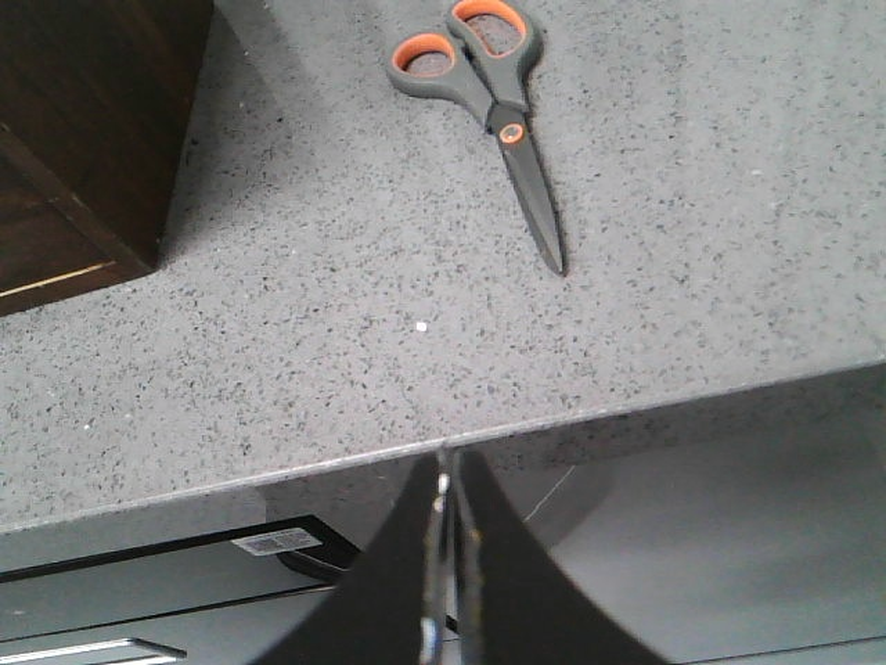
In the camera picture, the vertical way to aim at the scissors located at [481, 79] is up.
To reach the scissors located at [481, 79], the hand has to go right.
